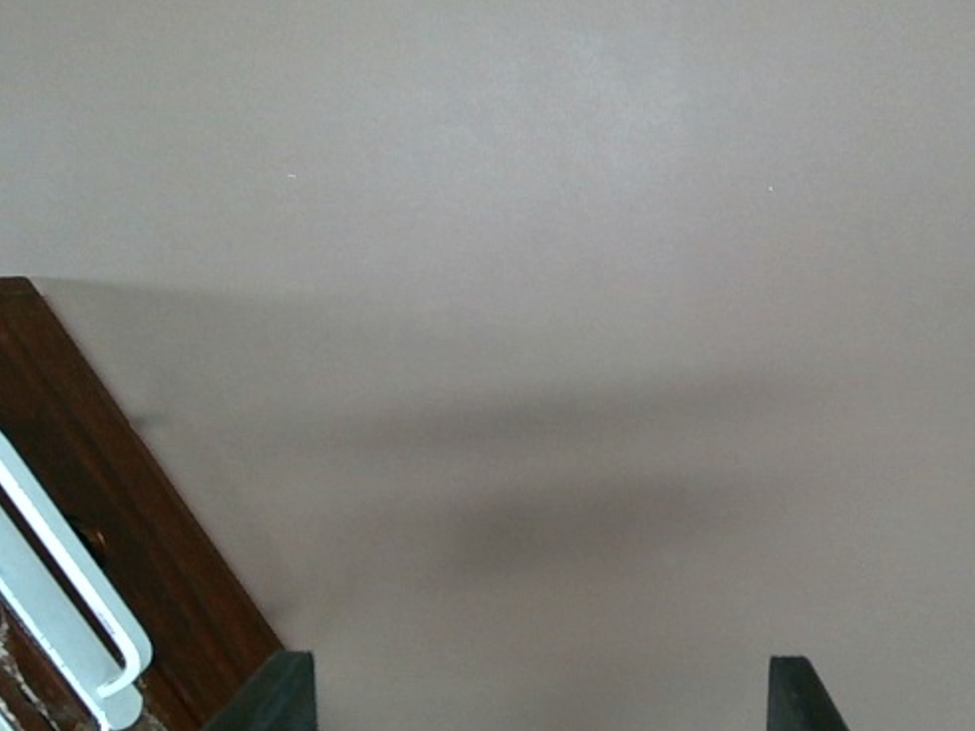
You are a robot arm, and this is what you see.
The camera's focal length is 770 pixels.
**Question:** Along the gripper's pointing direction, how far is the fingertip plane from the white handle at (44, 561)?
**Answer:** 0.243 meters

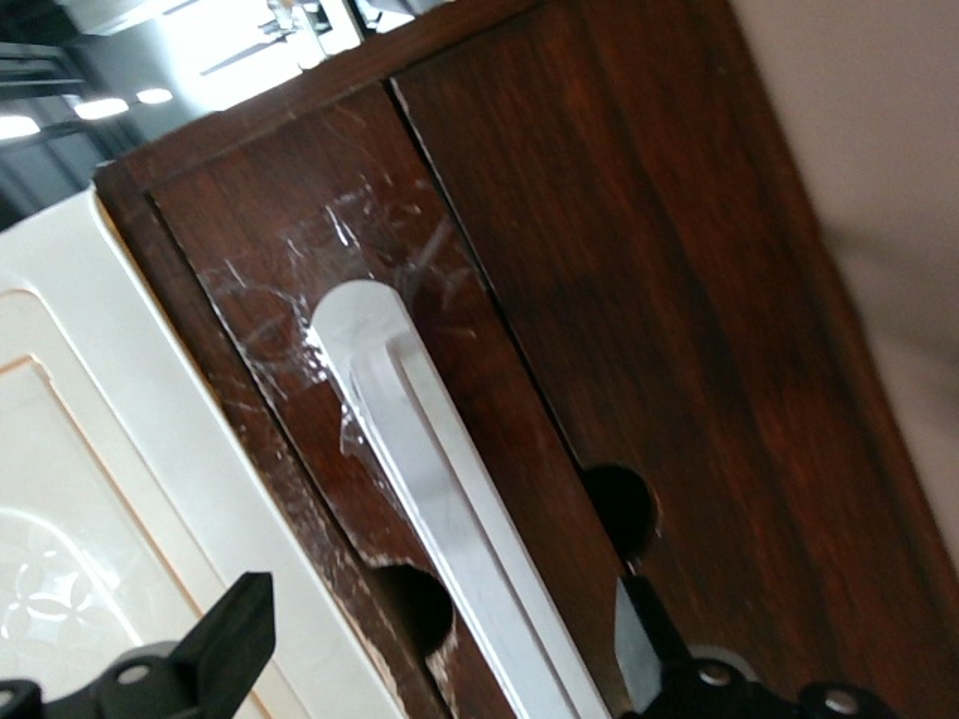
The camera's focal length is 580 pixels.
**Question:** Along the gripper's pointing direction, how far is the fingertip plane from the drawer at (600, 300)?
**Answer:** 0.048 meters

